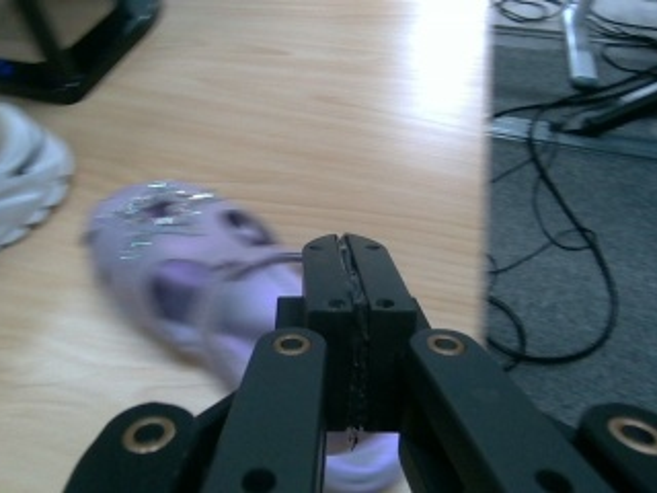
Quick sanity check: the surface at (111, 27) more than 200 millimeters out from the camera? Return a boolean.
true
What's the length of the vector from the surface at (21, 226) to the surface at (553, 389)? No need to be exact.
About 877 millimeters, straight-line.
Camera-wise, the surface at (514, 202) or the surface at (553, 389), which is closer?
Should be the surface at (553, 389).
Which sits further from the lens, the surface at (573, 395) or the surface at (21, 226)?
The surface at (573, 395) sits farther back.
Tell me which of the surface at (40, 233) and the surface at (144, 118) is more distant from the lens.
The surface at (144, 118) is deeper.
